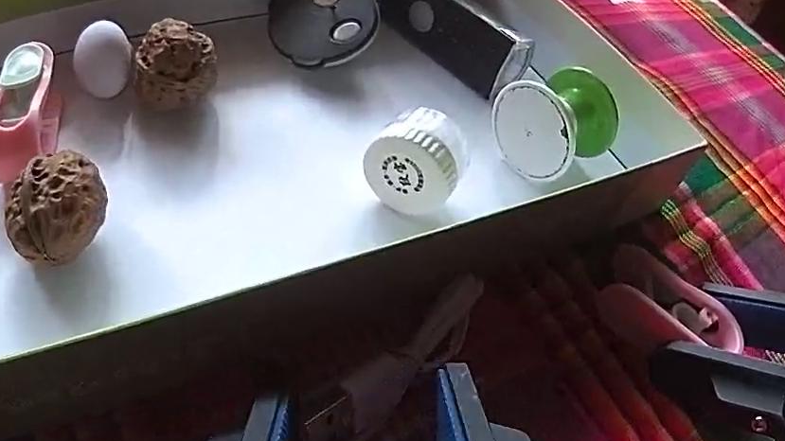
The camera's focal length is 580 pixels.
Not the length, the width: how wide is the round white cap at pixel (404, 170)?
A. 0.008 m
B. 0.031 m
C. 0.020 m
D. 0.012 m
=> B
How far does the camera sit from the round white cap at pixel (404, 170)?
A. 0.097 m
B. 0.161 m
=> B
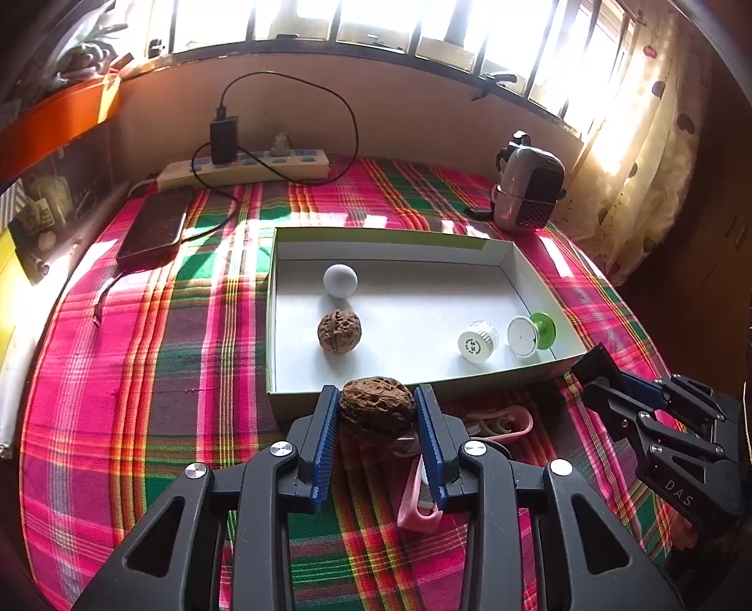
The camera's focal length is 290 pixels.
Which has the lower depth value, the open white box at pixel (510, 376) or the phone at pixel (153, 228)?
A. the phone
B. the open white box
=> B
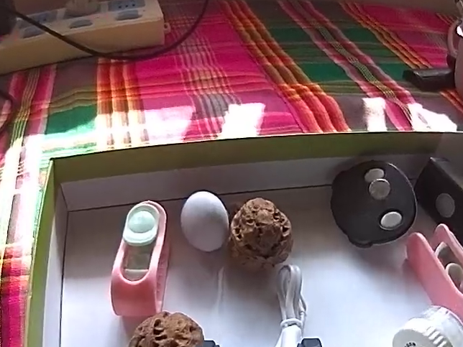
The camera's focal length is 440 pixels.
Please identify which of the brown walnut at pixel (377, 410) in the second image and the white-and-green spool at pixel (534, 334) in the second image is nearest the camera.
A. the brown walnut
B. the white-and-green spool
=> A
